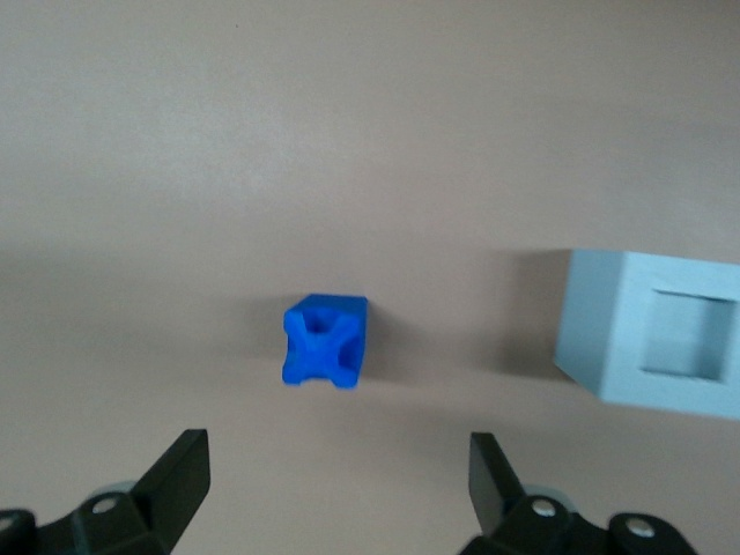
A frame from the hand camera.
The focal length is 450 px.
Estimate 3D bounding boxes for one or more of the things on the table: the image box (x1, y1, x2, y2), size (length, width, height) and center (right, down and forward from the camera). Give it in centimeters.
blue plastic cube: [282, 294, 368, 388], [4.7, 4.7, 8.2], [-2.6, 3.7, 29.9] cm

